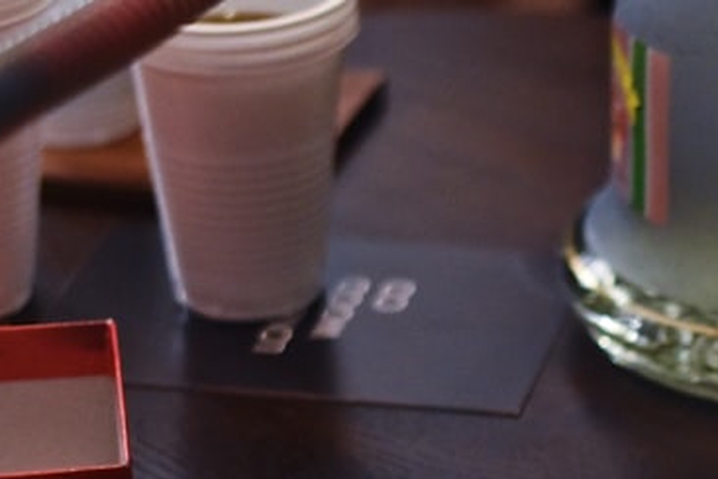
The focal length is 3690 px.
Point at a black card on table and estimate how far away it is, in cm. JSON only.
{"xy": [344, 330], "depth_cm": 117.5}
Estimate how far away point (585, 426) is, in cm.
112.8
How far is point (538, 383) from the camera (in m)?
1.153
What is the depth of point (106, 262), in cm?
120.9
